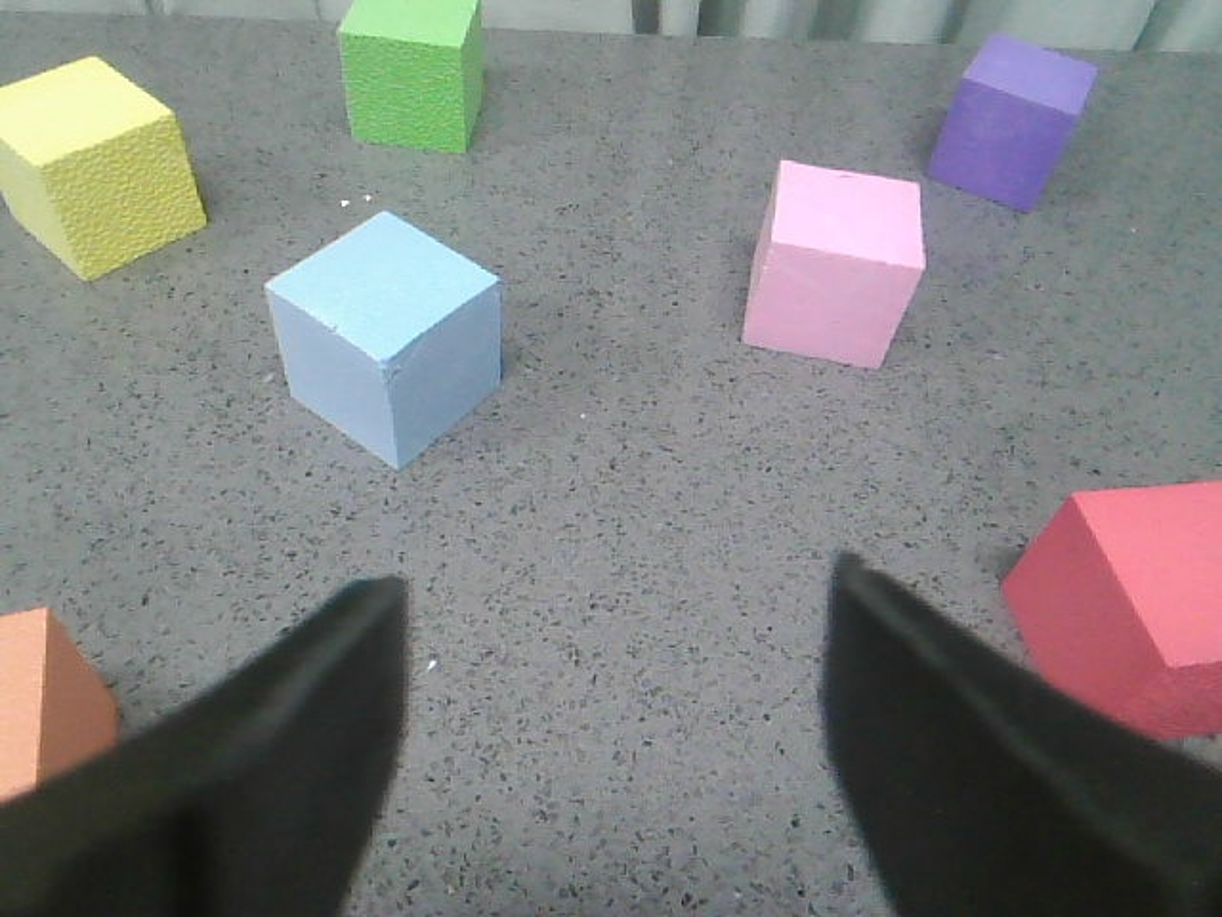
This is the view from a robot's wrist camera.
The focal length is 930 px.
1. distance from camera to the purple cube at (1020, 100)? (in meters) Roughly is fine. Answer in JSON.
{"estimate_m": 0.47}
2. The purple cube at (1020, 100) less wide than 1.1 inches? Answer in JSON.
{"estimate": false}
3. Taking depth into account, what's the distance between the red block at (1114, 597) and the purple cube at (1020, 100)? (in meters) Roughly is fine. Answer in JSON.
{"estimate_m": 0.29}
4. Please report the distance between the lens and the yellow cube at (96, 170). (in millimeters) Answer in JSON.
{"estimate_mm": 385}
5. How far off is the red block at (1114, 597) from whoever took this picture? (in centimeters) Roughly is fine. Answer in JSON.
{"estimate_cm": 29}
